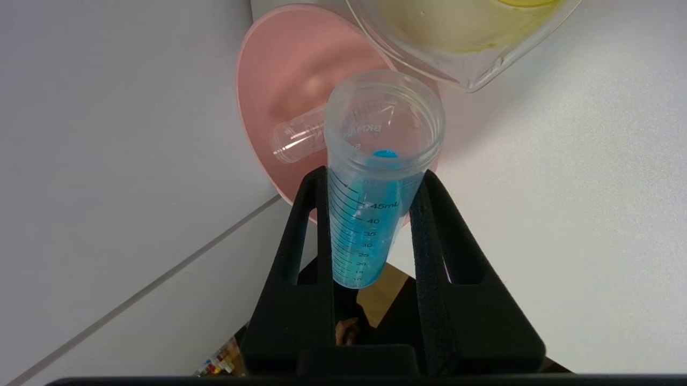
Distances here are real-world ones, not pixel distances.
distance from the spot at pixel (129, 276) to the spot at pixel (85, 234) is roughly 66 mm
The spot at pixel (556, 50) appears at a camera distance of 183 mm.
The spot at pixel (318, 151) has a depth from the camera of 277 mm.
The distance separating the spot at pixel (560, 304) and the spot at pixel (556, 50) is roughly 188 mm.
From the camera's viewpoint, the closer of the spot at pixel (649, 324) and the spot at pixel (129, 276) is the spot at pixel (649, 324).
